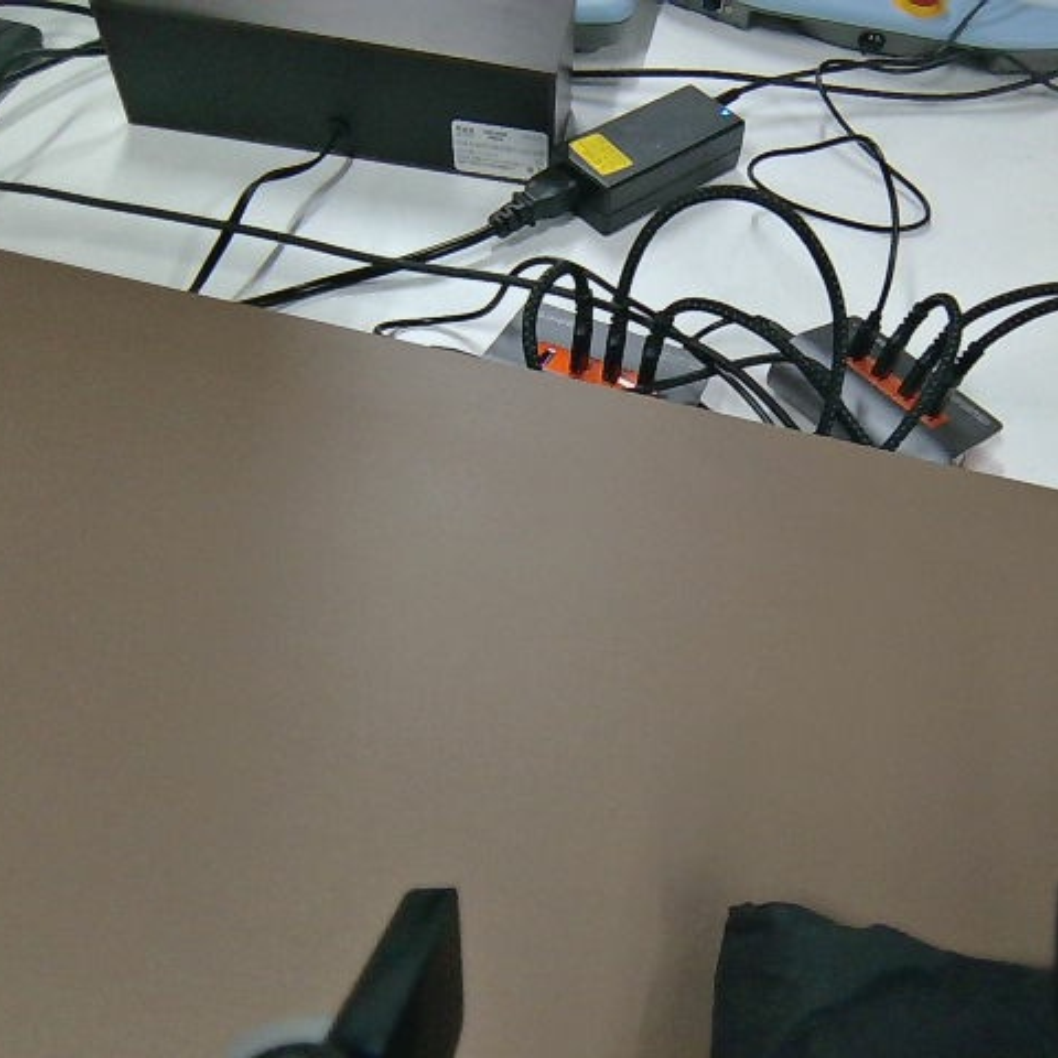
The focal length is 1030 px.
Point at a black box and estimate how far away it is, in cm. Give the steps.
Position in the image: (457, 87)
Endpoints: (120, 90), (567, 90)
Size in the image = 567 - 120 = 447 px
True size ≈ 22.0 cm
Depth = focal length × true size / size in the image = 1030 × 22.0 / 447 = 50.7 cm
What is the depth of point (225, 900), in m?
0.255
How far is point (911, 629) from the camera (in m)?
0.338
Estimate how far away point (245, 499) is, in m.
0.329
